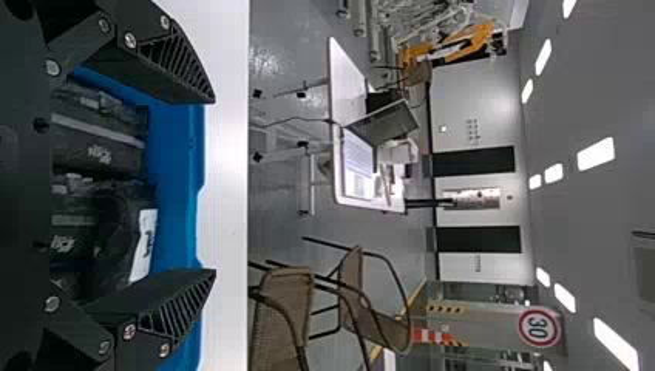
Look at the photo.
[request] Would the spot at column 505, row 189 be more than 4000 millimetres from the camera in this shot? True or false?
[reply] true
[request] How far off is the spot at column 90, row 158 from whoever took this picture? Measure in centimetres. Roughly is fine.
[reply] 29 centimetres from the camera.
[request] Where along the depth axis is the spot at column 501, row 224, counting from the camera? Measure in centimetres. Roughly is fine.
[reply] 746 centimetres or so.
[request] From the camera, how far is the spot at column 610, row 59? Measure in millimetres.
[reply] 3853 millimetres.
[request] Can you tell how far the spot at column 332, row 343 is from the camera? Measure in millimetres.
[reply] 2941 millimetres or so.
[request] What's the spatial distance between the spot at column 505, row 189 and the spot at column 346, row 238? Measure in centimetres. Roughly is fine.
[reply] About 557 centimetres, straight-line.
